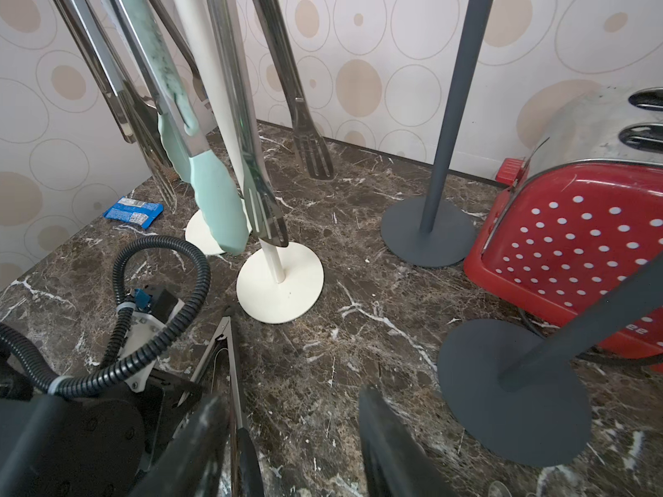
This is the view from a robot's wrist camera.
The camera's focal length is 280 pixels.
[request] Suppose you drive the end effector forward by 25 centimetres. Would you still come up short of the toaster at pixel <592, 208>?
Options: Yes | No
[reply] No
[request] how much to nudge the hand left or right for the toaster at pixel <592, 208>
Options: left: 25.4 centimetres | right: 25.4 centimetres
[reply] right: 25.4 centimetres
